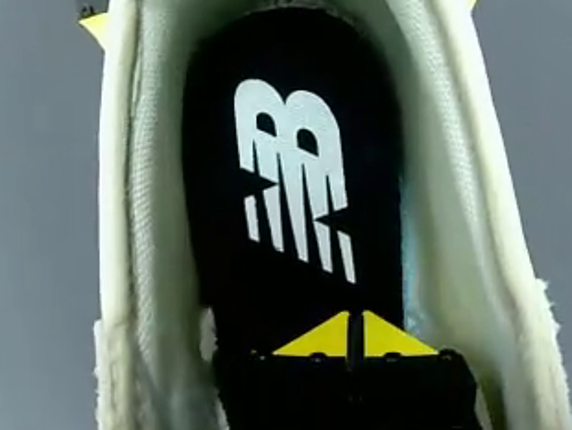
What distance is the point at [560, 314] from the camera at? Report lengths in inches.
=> About 5.3 inches.
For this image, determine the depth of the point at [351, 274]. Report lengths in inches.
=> About 4.4 inches.
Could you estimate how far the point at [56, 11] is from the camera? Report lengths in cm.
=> About 15.1 centimeters.
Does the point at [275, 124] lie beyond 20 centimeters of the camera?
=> No.
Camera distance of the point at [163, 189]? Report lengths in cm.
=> About 7.7 centimeters.
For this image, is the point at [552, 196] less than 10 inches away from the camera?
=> Yes.
